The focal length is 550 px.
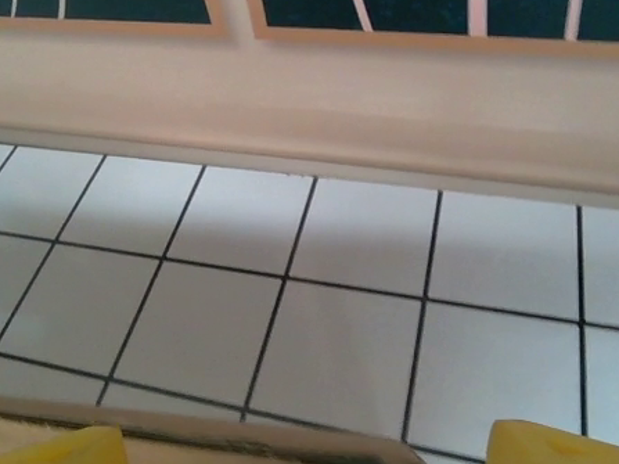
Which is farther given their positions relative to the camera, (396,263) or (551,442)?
(396,263)

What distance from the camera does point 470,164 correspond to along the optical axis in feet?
1.457

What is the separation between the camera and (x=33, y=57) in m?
0.474

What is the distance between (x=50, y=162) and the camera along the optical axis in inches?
19.75

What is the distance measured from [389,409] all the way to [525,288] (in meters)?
0.126

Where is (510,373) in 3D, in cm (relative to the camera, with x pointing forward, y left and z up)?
(34.0, -12.5, -8.8)

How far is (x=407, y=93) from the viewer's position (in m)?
0.407

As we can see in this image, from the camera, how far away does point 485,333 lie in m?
0.357

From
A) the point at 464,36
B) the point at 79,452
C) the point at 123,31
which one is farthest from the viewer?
the point at 123,31

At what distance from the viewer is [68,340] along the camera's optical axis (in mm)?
389

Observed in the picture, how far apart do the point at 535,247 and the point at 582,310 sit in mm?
55

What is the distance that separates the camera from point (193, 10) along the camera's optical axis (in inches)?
15.59

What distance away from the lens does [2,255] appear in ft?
1.453

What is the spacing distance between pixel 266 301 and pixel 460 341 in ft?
0.442

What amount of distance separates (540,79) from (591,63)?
0.102ft

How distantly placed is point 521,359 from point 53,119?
18.43 inches

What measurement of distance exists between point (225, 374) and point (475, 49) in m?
0.271

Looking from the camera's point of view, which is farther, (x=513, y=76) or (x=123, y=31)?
(x=123, y=31)

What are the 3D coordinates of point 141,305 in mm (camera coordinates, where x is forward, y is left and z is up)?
(399, 124, -54)

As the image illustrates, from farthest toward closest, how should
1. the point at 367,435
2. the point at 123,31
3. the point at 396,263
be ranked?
the point at 123,31 > the point at 396,263 > the point at 367,435

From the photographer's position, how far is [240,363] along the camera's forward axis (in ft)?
1.191

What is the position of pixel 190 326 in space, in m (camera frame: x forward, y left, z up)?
(0.385, 0.085, -0.067)

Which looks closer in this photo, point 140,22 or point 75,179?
point 140,22
